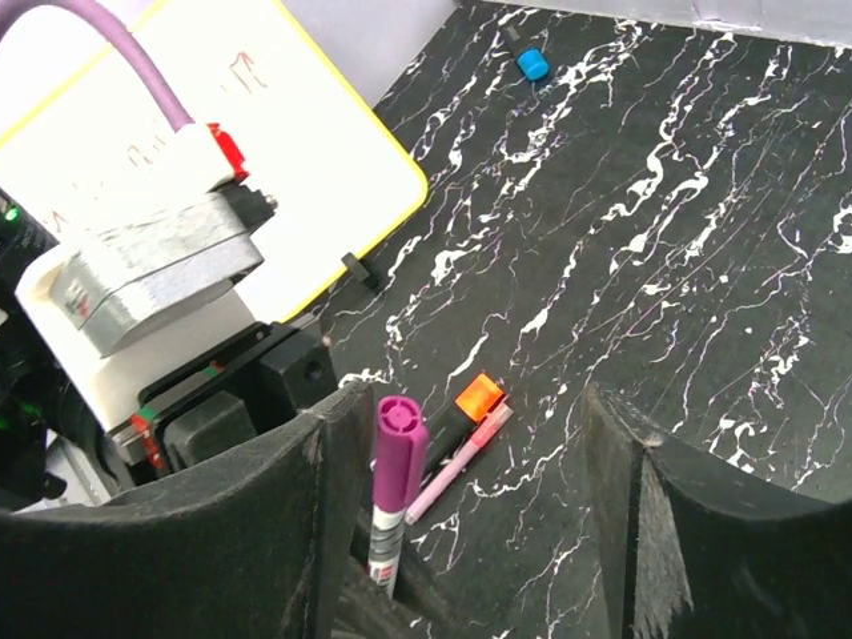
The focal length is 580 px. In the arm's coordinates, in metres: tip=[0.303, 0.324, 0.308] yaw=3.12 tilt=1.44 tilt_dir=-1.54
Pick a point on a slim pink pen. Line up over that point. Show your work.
Slim pink pen: at (457, 462)
Where the gripper would land: (659, 567)
Offset right in the image ≈ -0.142 m
Offset up in the image ≈ 0.085 m
Image right, in the arm's axes = (cos(yaw), sin(yaw)) = (cos(3.12), sin(3.12)) = (-1.000, 0.022)
Image up, in the arm's axes = (-sin(yaw), cos(yaw)) = (-0.022, -1.000)
Move = offset right × image right + offset up × image up = -0.142 × (-1.000, 0.022) + 0.085 × (-0.022, -1.000) = (0.140, -0.088) m
New position = tip + move = (0.303, 0.324) + (0.140, -0.088) = (0.443, 0.236) m
Distance to move = √(0.140² + (-0.088)²) = 0.165 m
Lined up before moving (within 0.02 m)? 0.165 ≥ 0.02, so no
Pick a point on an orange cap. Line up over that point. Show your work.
Orange cap: at (475, 404)
Where the gripper would land: (659, 567)
Offset right in the image ≈ -0.123 m
Offset up in the image ≈ 0.129 m
Image right, in the arm's axes = (cos(yaw), sin(yaw)) = (cos(3.12), sin(3.12)) = (-1.000, 0.022)
Image up, in the arm's axes = (-sin(yaw), cos(yaw)) = (-0.022, -1.000)
Move = offset right × image right + offset up × image up = -0.123 × (-1.000, 0.022) + 0.129 × (-0.022, -1.000) = (0.120, -0.132) m
New position = tip + move = (0.303, 0.324) + (0.120, -0.132) = (0.423, 0.192) m
Distance to move = √(0.120² + (-0.132)²) = 0.178 m
Lined up before moving (within 0.02 m)? 0.178 ≥ 0.02, so no
